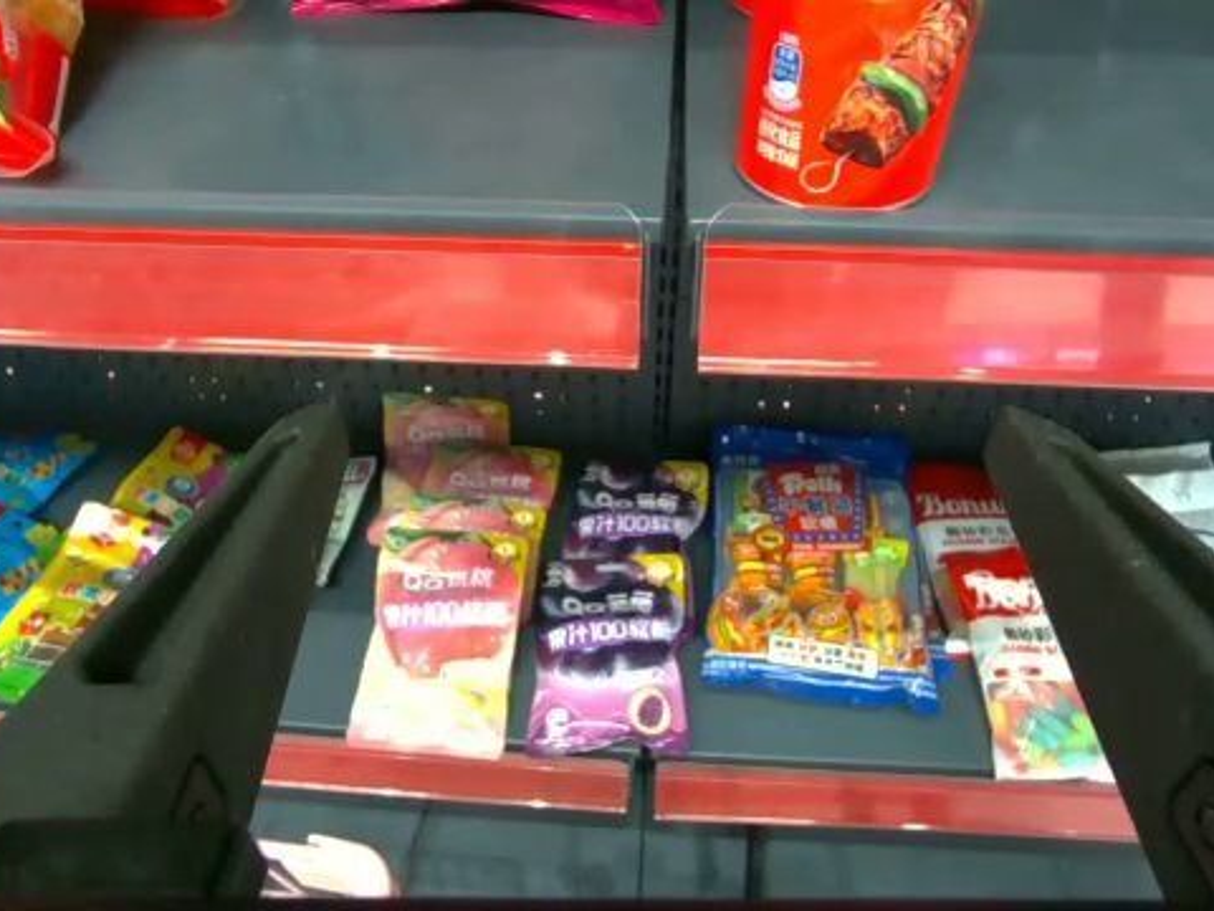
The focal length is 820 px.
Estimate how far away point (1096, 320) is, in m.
0.24
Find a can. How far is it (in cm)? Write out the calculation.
Pixel: (856, 61)
Edge pixels: (744, 96), (951, 106)
Apparent span = sqrt((951 - 744)^2 + (106 - 96)^2) = 207 px
Real span ≈ 6.1 cm
Distance = focal length * real span / apparent span = 820 * 6.1 / 207 = 24.2 cm
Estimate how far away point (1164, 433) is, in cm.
70.3
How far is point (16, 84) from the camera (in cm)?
28.4
